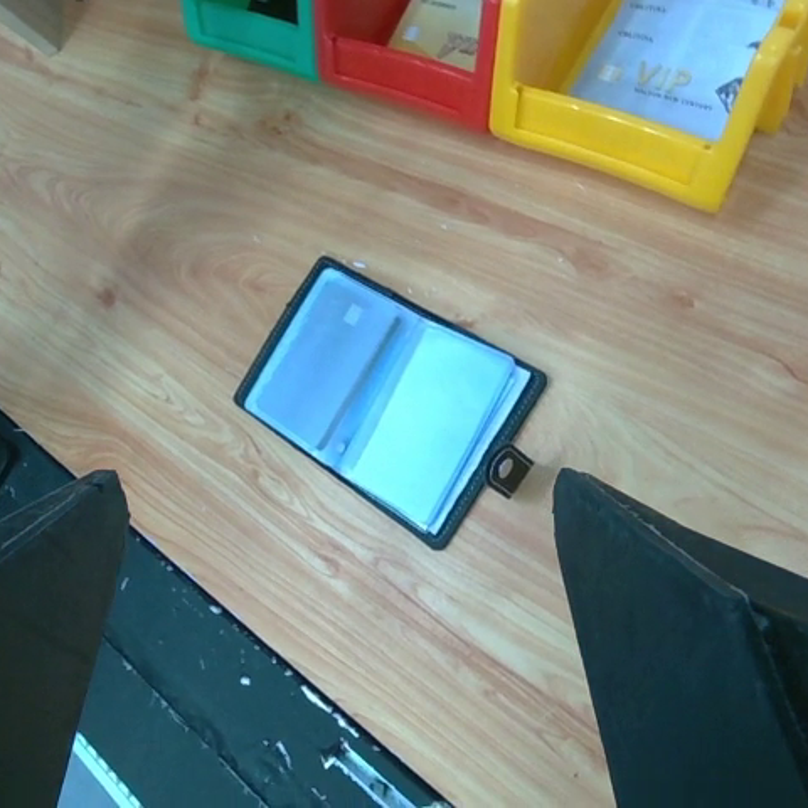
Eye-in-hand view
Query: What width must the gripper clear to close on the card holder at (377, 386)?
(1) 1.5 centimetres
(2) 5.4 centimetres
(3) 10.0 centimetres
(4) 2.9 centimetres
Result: (3) 10.0 centimetres
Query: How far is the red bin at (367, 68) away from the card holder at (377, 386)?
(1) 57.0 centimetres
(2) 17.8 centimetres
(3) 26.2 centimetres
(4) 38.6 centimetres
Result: (2) 17.8 centimetres
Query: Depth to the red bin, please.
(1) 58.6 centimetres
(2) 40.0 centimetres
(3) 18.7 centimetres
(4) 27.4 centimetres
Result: (2) 40.0 centimetres
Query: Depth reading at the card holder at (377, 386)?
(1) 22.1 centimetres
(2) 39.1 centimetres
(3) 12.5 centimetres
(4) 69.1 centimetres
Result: (2) 39.1 centimetres
